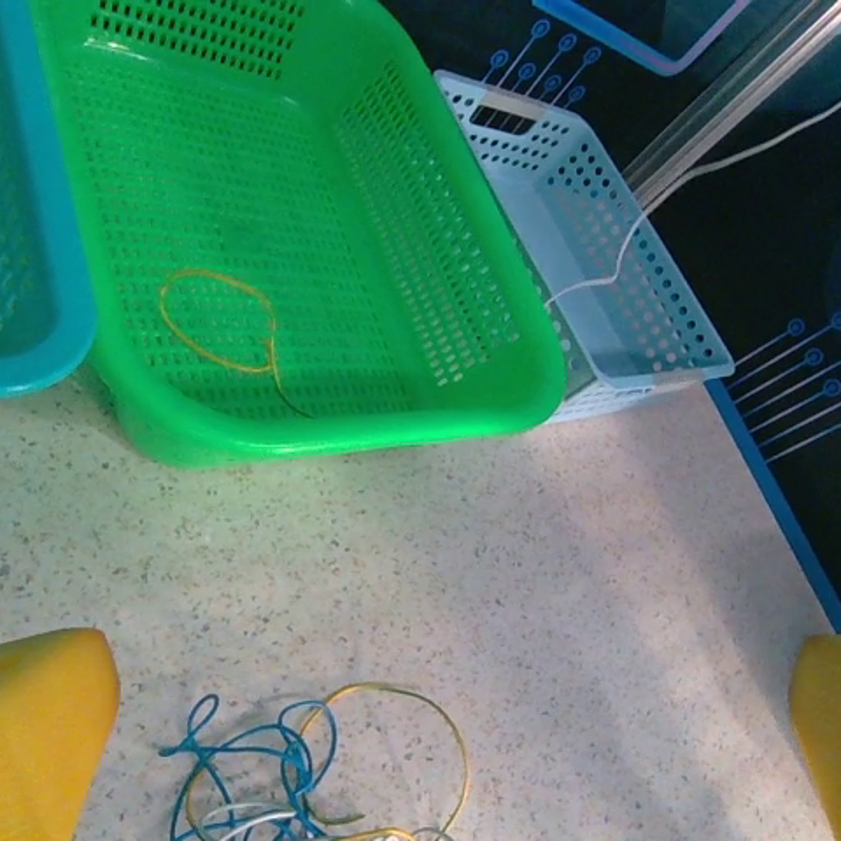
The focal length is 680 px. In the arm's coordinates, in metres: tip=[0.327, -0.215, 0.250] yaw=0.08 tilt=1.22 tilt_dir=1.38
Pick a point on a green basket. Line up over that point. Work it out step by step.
Green basket: at (389, 426)
Where the gripper would land: (72, 836)
Offset right in the image: about 0.062 m
Offset up in the image: about 0.153 m
Image right, in the arm's axes = (cos(yaw), sin(yaw)) = (cos(0.08), sin(0.08)) = (0.997, 0.080)
Image up, in the arm's axes = (-sin(yaw), cos(yaw)) = (-0.080, 0.997)
Move = offset right * image right + offset up * image up = 0.062 * (0.997, 0.080) + 0.153 * (-0.080, 0.997) = (0.050, 0.158) m
Goal = tip + move = (0.327, -0.215) + (0.050, 0.158) = (0.377, -0.057) m
Length of the move = sqrt(0.050^2 + 0.158^2) = 0.166 m
Lined up before the move (within 0.02 m)? 0.166 >= 0.02, so no
